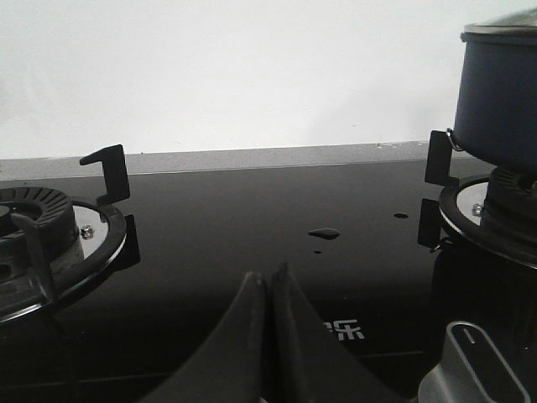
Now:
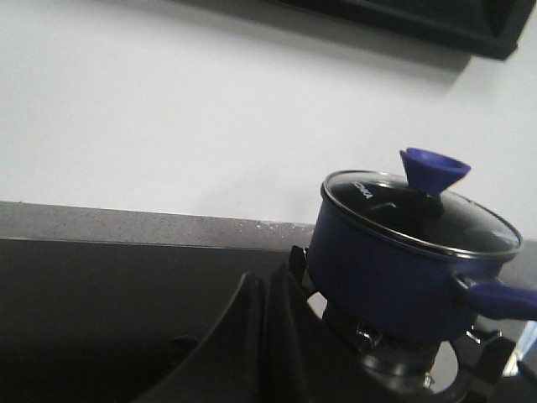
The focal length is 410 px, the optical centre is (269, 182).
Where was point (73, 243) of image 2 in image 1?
[195, 174]
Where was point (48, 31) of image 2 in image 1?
out of view
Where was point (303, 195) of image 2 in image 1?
[426, 105]
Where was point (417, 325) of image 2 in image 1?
out of view
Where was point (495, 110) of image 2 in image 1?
out of view
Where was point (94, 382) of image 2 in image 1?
[239, 270]
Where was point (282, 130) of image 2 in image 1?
[391, 31]
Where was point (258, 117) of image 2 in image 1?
[361, 21]
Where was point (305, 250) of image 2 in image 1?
[449, 132]
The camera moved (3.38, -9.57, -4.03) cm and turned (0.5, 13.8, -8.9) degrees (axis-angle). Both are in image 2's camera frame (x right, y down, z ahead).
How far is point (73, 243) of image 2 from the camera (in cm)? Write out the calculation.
In image 1: (195, 174)
Lens distortion: small
Corrected for the turn = (195, 174) rotated by (-0.5, -13.8, 8.9) degrees = (89, 157)
Disparity in y = 157 - 243 = -86 px
Pixels from centre = 157 - 182 = -25 px
Depth = (focal length · move down - pixels from centre · move ahead) / disparity = (410 · (-9.57) - (-25) · (-4.03)) / (-86) = (-3923.7 - 100.75) / (-86) = -4024.45 / (-86) = 46.8 cm
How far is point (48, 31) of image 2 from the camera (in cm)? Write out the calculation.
In image 1: out of view, so can't triangulate
Depth by eye ≈ 47.4 cm
